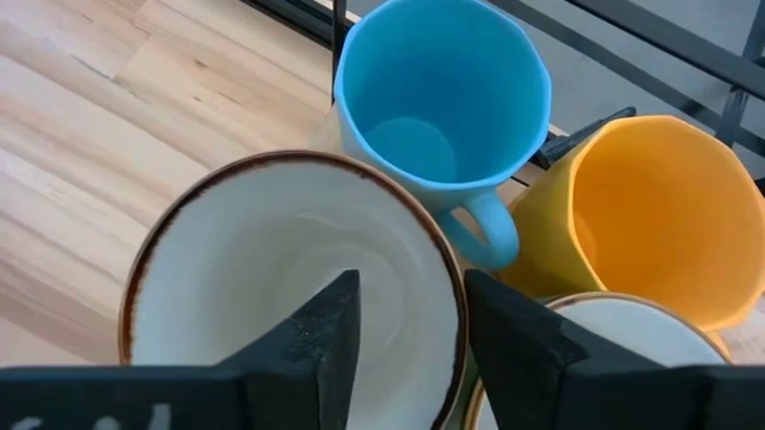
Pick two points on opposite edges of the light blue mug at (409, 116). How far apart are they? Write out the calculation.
Physical size ≈ 8.0 cm
Opposite edges: (334, 98), (538, 148)
Apparent size = √((538 - 334)² + (148 - 98)²) = 210 px
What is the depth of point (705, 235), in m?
0.17
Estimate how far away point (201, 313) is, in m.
0.11
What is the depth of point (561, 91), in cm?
135.6
